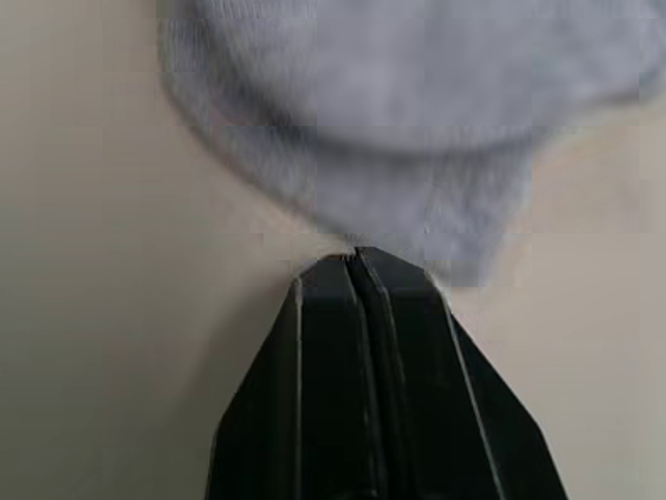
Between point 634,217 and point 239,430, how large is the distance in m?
0.080

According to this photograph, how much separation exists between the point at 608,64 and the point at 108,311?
3.42 inches

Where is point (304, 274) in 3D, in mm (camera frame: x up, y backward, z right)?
(-3, -85, -4)

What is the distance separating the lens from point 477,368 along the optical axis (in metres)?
0.070

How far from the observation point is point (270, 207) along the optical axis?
101mm

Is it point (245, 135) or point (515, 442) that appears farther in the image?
point (245, 135)

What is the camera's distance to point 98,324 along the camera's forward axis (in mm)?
94

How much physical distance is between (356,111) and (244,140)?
1.7 cm

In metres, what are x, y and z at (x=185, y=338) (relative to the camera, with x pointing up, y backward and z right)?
(-0.013, -0.096, -0.022)

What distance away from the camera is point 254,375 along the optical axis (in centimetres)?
6.8

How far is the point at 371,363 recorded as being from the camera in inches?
2.69

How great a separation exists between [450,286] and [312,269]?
0.083 ft

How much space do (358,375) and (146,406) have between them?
0.133 feet

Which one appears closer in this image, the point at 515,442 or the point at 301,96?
the point at 515,442

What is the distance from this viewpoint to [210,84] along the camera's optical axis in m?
0.096

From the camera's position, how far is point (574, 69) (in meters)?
0.104

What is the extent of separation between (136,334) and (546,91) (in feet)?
0.239

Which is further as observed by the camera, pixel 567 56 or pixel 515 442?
pixel 567 56

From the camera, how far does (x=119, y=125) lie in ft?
0.321

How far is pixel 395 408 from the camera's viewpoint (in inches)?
2.54

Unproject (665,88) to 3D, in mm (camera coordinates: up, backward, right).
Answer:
(29, -116, 59)
